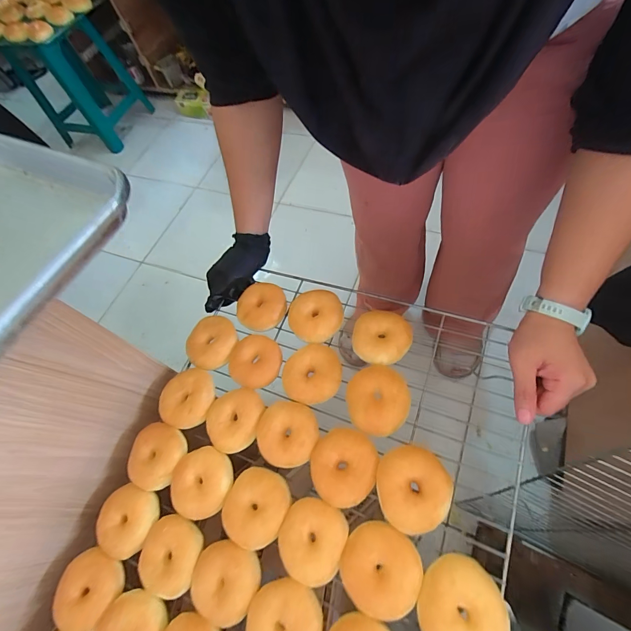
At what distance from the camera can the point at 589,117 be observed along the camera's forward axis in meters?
0.298

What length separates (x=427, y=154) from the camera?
0.250 metres

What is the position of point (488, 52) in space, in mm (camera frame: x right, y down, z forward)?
(93, -142, 179)

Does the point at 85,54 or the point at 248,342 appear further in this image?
the point at 85,54

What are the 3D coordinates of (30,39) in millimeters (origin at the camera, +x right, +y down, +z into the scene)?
(-934, -906, 1090)

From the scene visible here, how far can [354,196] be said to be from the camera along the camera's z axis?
566 millimetres

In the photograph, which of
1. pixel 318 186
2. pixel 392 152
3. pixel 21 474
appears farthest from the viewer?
pixel 318 186

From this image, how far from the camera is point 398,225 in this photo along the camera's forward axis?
60.2 centimetres

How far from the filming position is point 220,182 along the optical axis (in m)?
1.425

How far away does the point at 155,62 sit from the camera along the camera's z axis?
4.832 ft

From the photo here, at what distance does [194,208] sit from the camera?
1.338 metres

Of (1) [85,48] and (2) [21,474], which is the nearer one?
(2) [21,474]

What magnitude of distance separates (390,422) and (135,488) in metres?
0.296

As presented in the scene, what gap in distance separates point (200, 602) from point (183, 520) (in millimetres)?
73

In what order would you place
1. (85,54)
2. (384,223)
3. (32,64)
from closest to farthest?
(384,223) → (32,64) → (85,54)

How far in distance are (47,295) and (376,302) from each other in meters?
0.769

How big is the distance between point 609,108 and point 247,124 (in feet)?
1.180

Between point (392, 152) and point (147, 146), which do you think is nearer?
point (392, 152)

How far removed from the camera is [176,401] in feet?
1.314

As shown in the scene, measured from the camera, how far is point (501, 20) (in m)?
0.165

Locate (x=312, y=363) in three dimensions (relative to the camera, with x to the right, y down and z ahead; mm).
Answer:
(-4, 57, 390)

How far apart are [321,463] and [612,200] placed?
0.361 m

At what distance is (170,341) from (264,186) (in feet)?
3.104
